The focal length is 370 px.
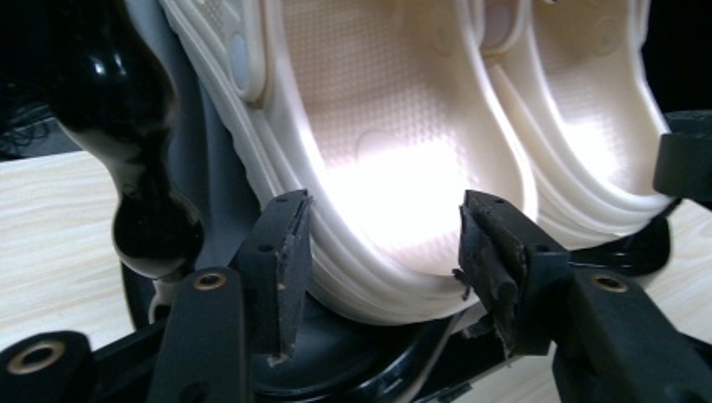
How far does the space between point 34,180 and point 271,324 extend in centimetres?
38.0

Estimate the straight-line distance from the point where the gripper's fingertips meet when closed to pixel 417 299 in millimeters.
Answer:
27

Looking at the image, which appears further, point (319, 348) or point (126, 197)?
point (319, 348)

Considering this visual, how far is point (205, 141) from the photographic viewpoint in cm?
15.6

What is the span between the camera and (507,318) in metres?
0.077

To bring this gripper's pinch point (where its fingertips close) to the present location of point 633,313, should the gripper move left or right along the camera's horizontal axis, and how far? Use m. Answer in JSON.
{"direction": "right", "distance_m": 0.036}

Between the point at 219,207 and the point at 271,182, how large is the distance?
3.7cm

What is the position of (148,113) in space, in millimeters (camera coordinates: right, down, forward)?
(-31, -13, 54)

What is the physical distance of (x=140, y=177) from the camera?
6.1cm

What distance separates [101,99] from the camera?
5.0cm

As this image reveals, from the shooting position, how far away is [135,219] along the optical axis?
0.066m

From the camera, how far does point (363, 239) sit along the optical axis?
109mm

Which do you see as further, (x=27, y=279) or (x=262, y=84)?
(x=27, y=279)

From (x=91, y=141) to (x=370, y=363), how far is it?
10.7cm

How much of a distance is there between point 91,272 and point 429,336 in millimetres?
256

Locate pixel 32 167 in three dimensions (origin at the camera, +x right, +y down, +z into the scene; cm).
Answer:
(-30.7, -3.3, 34.3)

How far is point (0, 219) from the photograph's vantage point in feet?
0.962

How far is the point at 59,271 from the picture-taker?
263 mm

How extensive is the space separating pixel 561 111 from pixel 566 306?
140mm

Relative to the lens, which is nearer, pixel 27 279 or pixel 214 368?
pixel 214 368

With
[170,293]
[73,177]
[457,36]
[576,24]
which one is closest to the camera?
[170,293]

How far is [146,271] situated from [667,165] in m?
0.178

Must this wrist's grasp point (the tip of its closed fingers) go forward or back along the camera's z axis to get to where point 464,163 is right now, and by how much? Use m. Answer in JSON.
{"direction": "forward", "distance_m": 0.038}

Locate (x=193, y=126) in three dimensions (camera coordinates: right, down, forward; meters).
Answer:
(-0.071, -0.033, 0.158)

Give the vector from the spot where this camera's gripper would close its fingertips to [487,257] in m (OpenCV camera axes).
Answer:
(0.022, 0.006, -0.025)

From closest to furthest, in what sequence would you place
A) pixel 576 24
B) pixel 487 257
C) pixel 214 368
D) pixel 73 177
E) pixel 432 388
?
pixel 214 368, pixel 487 257, pixel 576 24, pixel 432 388, pixel 73 177

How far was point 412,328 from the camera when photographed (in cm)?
13.4
